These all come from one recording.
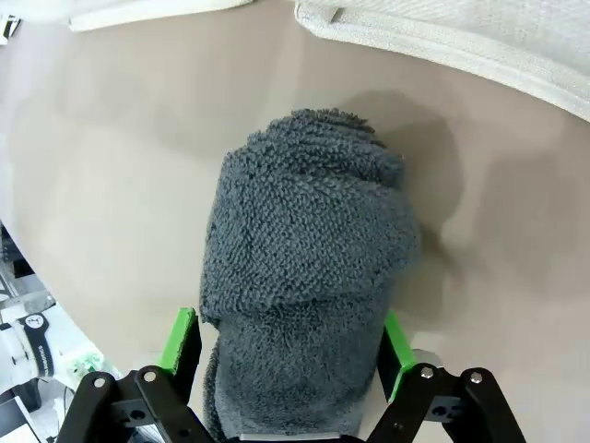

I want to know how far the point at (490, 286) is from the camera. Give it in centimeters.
13.2 centimetres
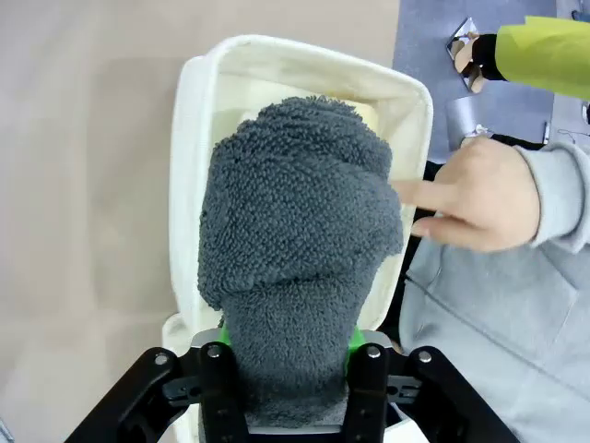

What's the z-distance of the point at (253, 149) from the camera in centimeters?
9.7 centimetres
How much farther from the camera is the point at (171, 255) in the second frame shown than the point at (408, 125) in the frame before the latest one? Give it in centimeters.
22.1 centimetres
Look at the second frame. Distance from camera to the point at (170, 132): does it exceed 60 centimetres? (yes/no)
no
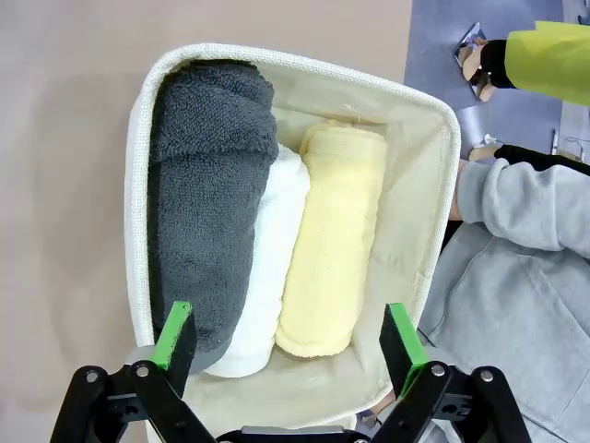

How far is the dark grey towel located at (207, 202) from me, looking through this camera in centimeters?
17.0 centimetres
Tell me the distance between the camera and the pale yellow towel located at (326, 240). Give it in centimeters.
27.2 centimetres
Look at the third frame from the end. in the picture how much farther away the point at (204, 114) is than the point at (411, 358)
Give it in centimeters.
9.1 centimetres
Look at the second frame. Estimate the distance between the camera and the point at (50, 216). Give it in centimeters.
29.2 centimetres
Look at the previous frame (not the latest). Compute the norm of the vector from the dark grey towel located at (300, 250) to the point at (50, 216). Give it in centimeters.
33.5 centimetres
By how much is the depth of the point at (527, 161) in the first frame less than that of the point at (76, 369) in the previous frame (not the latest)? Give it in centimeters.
23.3 centimetres
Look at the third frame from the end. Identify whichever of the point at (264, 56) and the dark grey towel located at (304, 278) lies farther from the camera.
the point at (264, 56)
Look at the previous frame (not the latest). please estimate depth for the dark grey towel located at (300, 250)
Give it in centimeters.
9.0 centimetres
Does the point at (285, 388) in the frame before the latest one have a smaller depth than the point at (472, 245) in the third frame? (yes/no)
yes
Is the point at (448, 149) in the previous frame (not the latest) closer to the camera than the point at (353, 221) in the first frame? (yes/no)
no
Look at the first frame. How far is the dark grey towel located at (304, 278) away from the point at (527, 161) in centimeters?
10.9 centimetres
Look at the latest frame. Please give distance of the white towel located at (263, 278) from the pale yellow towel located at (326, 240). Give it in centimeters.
6.0 centimetres
